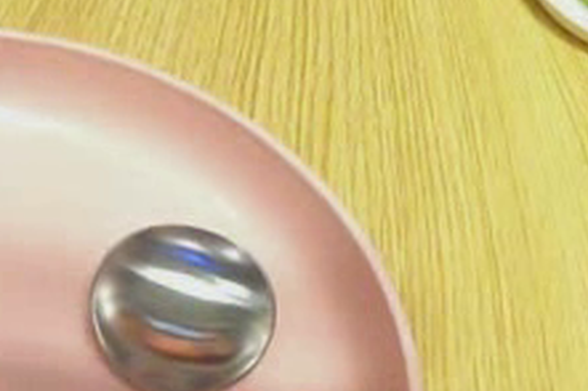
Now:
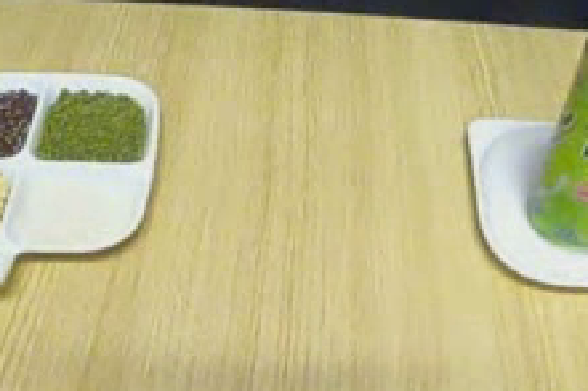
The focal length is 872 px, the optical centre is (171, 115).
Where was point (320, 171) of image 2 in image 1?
out of view
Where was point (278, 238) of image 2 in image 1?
out of view
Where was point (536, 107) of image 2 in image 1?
out of view
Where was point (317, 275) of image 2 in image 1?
out of view
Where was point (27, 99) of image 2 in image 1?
out of view
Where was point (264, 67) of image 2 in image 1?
out of view
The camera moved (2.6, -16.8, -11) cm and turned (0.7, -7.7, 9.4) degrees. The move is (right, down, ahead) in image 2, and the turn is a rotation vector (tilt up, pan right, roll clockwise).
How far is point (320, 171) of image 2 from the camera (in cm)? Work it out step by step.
Match in image 1: out of view, so can't triangulate
Depth by eye ~ 51.9 cm
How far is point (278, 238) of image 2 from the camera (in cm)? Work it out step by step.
Match in image 1: out of view, so can't triangulate
Depth by eye ~ 47.6 cm
